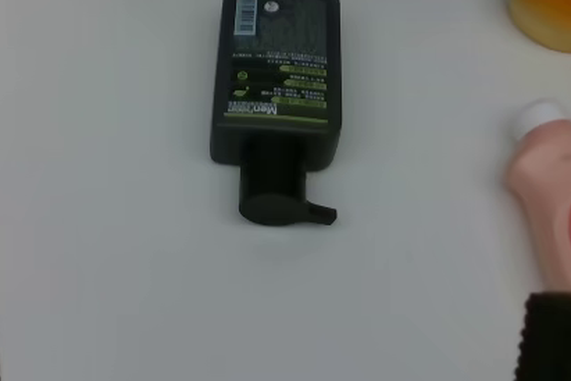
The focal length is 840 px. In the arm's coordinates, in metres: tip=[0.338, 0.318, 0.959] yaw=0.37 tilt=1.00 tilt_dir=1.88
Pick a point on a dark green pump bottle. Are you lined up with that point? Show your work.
Dark green pump bottle: at (277, 81)
Where the gripper would land, going straight down: below the picture
Gap right in the picture ≈ 0.038 m
Gap up in the picture ≈ 0.206 m
Picture right, in the arm's axes = (cos(yaw), sin(yaw)) = (cos(0.37), sin(0.37)) = (0.932, 0.362)
Picture up, in the arm's axes = (-sin(yaw), cos(yaw)) = (-0.362, 0.932)
Move = gap right × picture right + gap up × picture up = 0.038 × (0.932, 0.362) + 0.206 × (-0.362, 0.932) = (-0.039, 0.206) m
Target = tip + move = (0.338, 0.318) + (-0.039, 0.206) = (0.299, 0.524) m
Distance to move = √((-0.039)² + 0.206²) = 0.210 m
Lined up (within 0.02 m)? 0.210 ≥ 0.02, so no
